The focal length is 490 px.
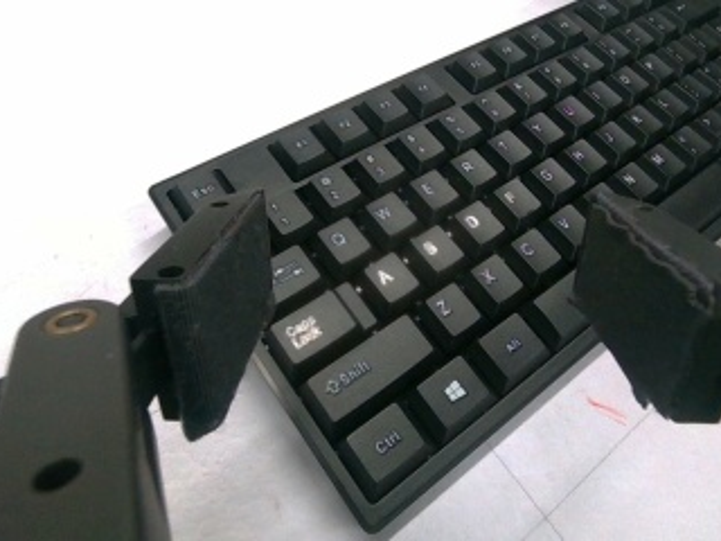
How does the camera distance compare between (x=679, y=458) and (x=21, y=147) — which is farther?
(x=21, y=147)

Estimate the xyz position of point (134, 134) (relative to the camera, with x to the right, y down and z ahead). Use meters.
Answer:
(-0.089, -0.054, 0.199)

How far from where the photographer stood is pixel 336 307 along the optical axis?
0.479 ft

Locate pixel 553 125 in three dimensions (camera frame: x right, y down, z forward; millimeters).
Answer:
(76, -57, 188)

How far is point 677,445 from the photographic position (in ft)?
0.49

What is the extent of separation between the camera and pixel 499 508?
13.9cm

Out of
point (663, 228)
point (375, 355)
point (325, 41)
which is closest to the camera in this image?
point (663, 228)

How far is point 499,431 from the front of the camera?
15.0 centimetres

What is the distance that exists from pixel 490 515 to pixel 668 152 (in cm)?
15.3

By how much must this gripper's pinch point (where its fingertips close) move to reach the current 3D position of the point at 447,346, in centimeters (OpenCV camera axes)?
(1.4, 2.7, 3.8)

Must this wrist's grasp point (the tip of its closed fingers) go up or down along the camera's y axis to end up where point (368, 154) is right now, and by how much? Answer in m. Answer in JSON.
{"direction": "up", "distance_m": 0.037}

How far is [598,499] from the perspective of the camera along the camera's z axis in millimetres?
141

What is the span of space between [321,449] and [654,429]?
10.8 cm

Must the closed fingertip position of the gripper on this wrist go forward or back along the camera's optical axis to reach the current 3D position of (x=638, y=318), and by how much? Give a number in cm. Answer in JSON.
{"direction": "back", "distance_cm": 2.1}

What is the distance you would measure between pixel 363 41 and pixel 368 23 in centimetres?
1.4

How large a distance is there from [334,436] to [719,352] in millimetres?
93

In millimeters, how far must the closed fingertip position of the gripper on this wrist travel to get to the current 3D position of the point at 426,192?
66

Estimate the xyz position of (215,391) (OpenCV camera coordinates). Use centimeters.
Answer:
(-2.4, 2.0, 8.2)

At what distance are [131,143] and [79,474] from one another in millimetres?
171

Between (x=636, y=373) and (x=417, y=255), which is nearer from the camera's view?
(x=636, y=373)

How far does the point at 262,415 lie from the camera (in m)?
0.15

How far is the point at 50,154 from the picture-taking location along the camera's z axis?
0.19 metres

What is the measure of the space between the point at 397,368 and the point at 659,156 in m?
0.14

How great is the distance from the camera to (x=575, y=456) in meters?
0.15

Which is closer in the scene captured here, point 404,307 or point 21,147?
point 404,307

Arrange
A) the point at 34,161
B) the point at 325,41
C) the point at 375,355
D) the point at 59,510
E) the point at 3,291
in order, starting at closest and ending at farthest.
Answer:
1. the point at 59,510
2. the point at 375,355
3. the point at 3,291
4. the point at 34,161
5. the point at 325,41

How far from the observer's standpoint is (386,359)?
0.14 meters
